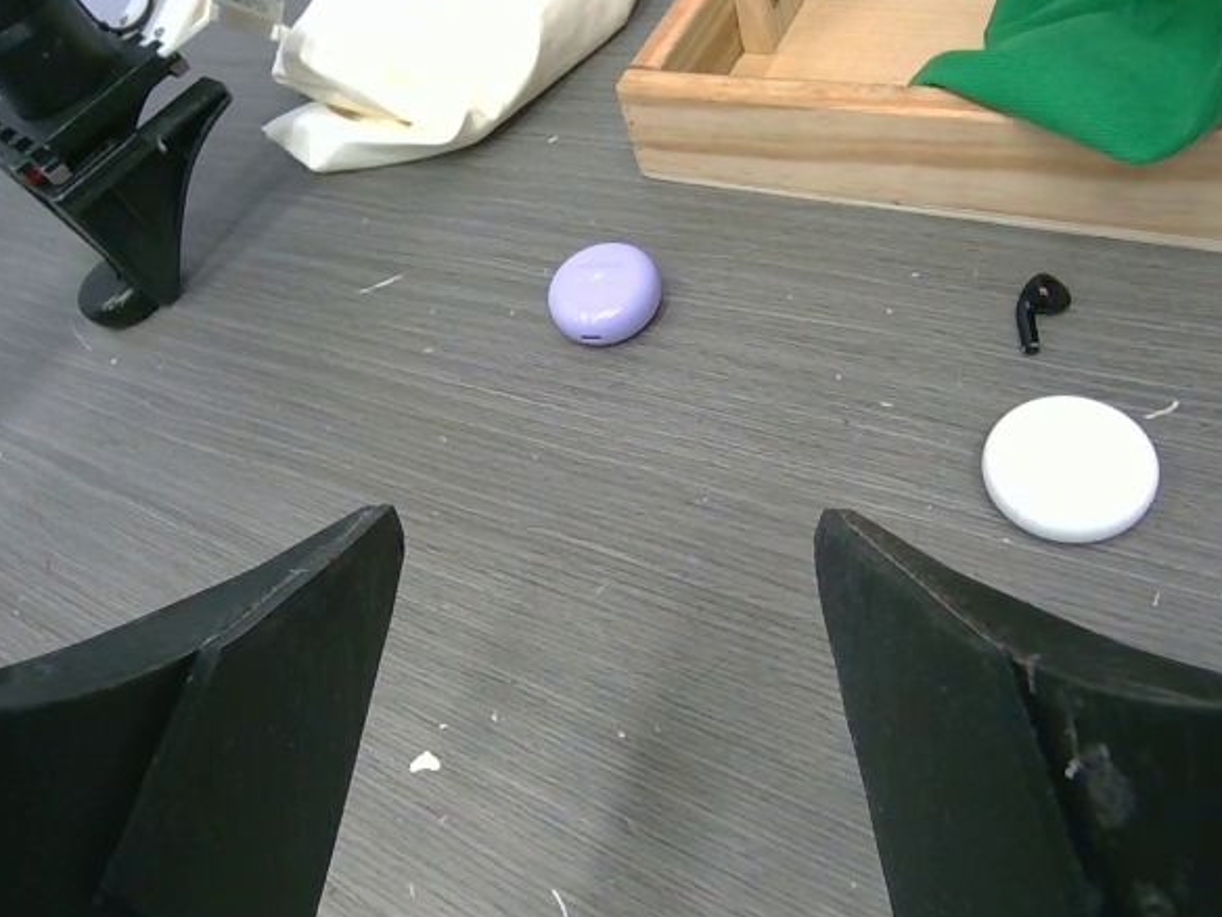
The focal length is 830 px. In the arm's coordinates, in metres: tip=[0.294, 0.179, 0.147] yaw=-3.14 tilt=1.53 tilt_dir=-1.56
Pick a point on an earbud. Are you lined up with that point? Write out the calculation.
Earbud: at (1043, 294)
Where the gripper would land if it went straight down: (720, 742)
Offset right in the picture ~ 0.132 m
Offset up in the picture ~ 0.145 m
Picture right, in the arm's axes = (cos(yaw), sin(yaw)) = (cos(-3.14), sin(-3.14)) = (-1.000, -0.002)
Picture up, in the arm's axes = (-sin(yaw), cos(yaw)) = (0.002, -1.000)
Move = offset right * picture right + offset up * picture up = 0.132 * (-1.000, -0.002) + 0.145 * (0.002, -1.000) = (-0.132, -0.145) m
Target = tip + move = (0.294, 0.179) + (-0.132, -0.145) = (0.162, 0.034) m
Distance to move = sqrt((-0.132)**2 + (-0.145)**2) = 0.196 m
Lined up (within 0.02 m)? 0.196 >= 0.02, so no
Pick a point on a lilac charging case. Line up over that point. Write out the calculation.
Lilac charging case: at (607, 287)
Where the gripper would land if it went straight down: (720, 742)
Offset right in the picture ~ -0.030 m
Offset up in the picture ~ 0.178 m
Picture right, in the arm's axes = (cos(yaw), sin(yaw)) = (cos(-3.14), sin(-3.14)) = (-1.000, -0.002)
Picture up, in the arm's axes = (-sin(yaw), cos(yaw)) = (0.002, -1.000)
Move = offset right * picture right + offset up * picture up = -0.030 * (-1.000, -0.002) + 0.178 * (0.002, -1.000) = (0.030, -0.178) m
Target = tip + move = (0.294, 0.179) + (0.030, -0.178) = (0.324, 0.001) m
Distance to move = sqrt(0.030**2 + (-0.178)**2) = 0.181 m
Already lined up (within 0.02 m)? 0.181 >= 0.02, so no
